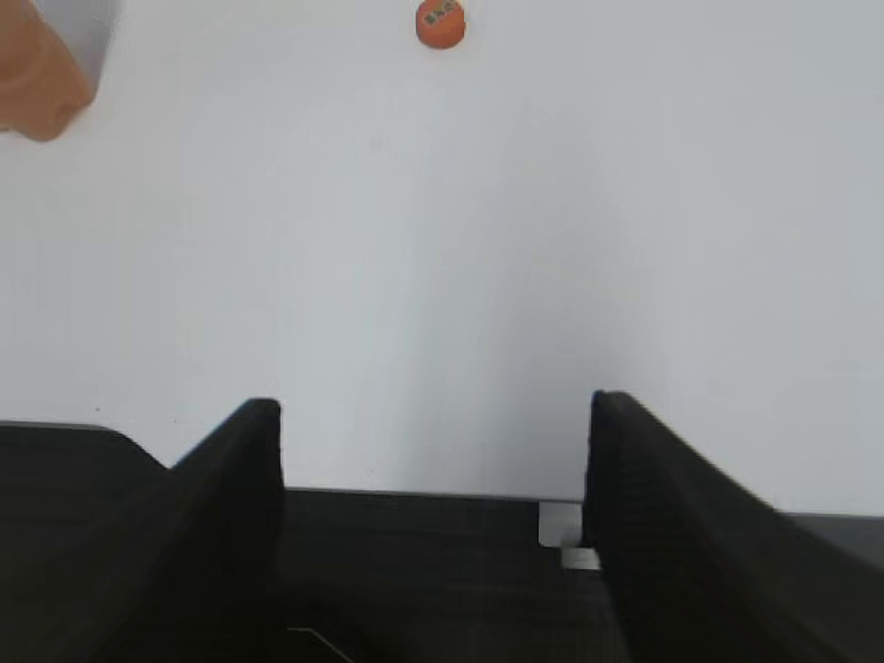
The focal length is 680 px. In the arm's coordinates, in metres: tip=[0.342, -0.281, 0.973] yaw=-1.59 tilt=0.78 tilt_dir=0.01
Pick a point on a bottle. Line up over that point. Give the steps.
Bottle: at (44, 86)
Spot straight below the gripper: (445, 541)
Error right in the image ≈ -0.194 m
Error up in the image ≈ 0.202 m
Image right, in the arm's axes = (cos(yaw), sin(yaw)) = (cos(-1.59), sin(-1.59)) = (-0.019, -1.000)
Image up, in the arm's axes = (-sin(yaw), cos(yaw)) = (1.000, -0.019)
Move = error right × image right + error up × image up = -0.194 × (-0.019, -1.000) + 0.202 × (1.000, -0.019) = (0.206, 0.190) m
New position = tip + move = (0.342, -0.281) + (0.206, 0.190) = (0.548, -0.091) m
Length of the move = √(0.206² + 0.190²) = 0.280 m
Lined up before the move (within 0.02 m)? 0.280 ≥ 0.02, so no
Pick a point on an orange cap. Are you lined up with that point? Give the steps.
Orange cap: at (437, 20)
Spot straight below the gripper: (445, 541)
Error right in the image ≈ 0.000 m
Error up in the image ≈ 0.265 m
Image right, in the arm's axes = (cos(yaw), sin(yaw)) = (cos(-1.59), sin(-1.59)) = (-0.019, -1.000)
Image up, in the arm's axes = (-sin(yaw), cos(yaw)) = (1.000, -0.019)
Move = error right × image right + error up × image up = 0.000 × (-0.019, -1.000) + 0.265 × (1.000, -0.019) = (0.265, -0.005) m
New position = tip + move = (0.342, -0.281) + (0.265, -0.005) = (0.607, -0.286) m
Length of the move = √(0.265² + (-0.005)²) = 0.265 m
Lined up (within 0.02 m)? 0.265 ≥ 0.02, so no
